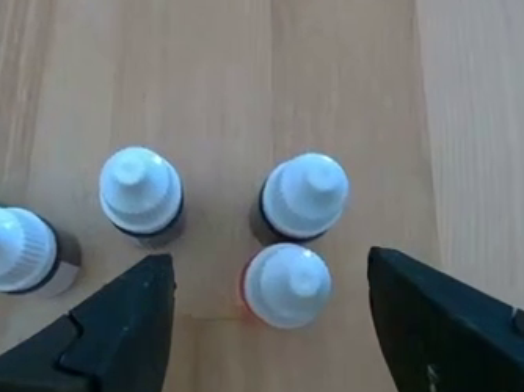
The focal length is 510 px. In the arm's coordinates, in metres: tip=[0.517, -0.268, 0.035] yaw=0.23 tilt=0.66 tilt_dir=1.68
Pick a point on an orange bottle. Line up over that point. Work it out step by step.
Orange bottle: at (286, 284)
Going straight down, the gripper lands at: (267, 264)
Offset right in the image ≈ 0.001 m
Offset up in the image ≈ -0.005 m
Image right, in the arm's axes = (cos(yaw), sin(yaw)) = (cos(0.23), sin(0.23)) = (0.974, 0.228)
Image up, in the arm's axes = (-sin(yaw), cos(yaw)) = (-0.228, 0.974)
Move = offset right × image right + offset up × image up = 0.001 × (0.974, 0.228) + (-0.005) × (-0.228, 0.974) = (0.002, -0.005) m
Goal = tip + move = (0.517, -0.268) + (0.002, -0.005) = (0.519, -0.273) m
Length of the move = √(0.002² + (-0.005)²) = 0.005 m
Already lined up (within 0.02 m)? 0.005 < 0.02, so yes
